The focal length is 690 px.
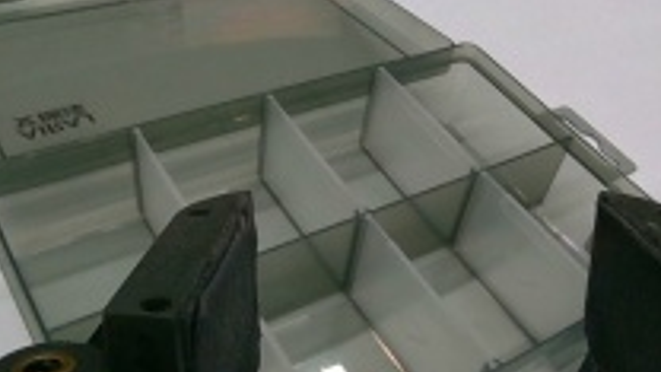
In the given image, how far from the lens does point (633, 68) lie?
0.38 m

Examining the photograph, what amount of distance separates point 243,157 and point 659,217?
7.94 inches

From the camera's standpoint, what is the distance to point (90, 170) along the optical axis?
232 millimetres

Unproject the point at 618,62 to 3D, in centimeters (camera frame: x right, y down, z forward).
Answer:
(16.1, -6.9, 38.2)

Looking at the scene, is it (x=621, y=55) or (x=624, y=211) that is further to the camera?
(x=621, y=55)

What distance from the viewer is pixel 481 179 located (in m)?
0.23

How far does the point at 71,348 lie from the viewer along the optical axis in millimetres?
75

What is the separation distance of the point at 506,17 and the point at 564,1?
0.05 metres

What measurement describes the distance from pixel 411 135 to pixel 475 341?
105 mm

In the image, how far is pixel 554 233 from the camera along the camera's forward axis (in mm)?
277

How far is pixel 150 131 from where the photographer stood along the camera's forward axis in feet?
0.78

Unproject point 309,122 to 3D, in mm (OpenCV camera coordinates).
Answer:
(-8, -25, 278)

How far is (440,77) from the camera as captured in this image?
296 mm

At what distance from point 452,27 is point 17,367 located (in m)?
0.34

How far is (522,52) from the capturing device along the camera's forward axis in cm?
37.4

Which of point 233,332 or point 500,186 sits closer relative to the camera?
point 233,332

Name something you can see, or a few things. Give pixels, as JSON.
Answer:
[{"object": "box", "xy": [344, 166]}]

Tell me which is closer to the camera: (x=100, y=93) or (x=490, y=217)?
(x=490, y=217)
